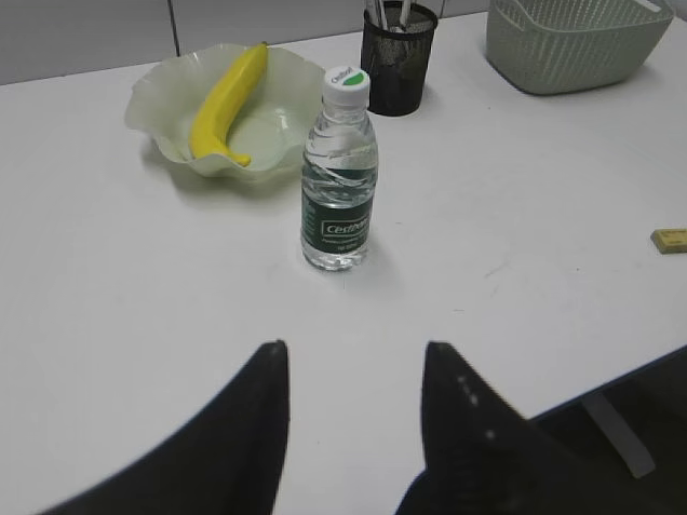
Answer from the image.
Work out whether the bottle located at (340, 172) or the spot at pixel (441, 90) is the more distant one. spot at pixel (441, 90)
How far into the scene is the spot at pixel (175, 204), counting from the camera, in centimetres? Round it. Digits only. 50
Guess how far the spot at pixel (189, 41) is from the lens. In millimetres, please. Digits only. 671
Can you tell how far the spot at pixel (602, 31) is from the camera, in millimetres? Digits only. 596
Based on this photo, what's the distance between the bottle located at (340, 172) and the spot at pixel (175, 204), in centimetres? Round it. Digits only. 20
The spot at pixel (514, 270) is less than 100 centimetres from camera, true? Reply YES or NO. YES
